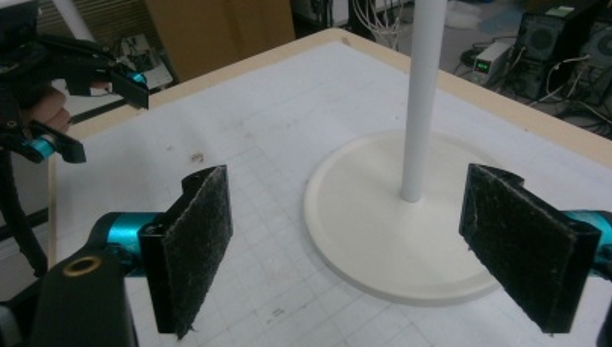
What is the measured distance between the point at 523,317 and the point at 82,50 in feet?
1.393

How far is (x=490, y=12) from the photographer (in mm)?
2249

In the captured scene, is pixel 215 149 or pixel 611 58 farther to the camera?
pixel 611 58

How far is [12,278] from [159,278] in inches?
60.18

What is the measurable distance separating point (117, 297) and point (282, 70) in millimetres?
561

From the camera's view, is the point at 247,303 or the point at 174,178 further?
the point at 174,178

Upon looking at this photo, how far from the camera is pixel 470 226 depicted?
0.320 feet

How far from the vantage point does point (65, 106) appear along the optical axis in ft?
5.987

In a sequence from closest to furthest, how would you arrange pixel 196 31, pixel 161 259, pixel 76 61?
pixel 161 259, pixel 76 61, pixel 196 31

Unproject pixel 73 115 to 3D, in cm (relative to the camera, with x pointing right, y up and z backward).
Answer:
(-123.2, 30.5, -175.6)

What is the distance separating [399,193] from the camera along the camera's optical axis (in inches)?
12.56

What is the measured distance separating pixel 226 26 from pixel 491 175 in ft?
6.324

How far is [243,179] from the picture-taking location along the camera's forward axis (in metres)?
0.383

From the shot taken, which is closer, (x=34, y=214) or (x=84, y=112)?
(x=34, y=214)

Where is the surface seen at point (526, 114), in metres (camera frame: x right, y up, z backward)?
(0.278, 0.074, -0.406)

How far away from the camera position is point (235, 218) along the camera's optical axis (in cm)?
34.0

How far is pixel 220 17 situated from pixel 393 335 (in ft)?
6.055

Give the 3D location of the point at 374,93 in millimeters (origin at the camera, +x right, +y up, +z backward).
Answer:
(101, 117, -478)

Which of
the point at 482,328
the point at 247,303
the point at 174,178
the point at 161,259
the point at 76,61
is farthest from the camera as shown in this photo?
the point at 174,178

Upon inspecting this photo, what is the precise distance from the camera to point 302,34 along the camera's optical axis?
230.0 centimetres

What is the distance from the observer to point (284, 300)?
26.8cm

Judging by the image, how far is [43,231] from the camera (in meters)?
1.261

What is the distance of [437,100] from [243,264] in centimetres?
32.8
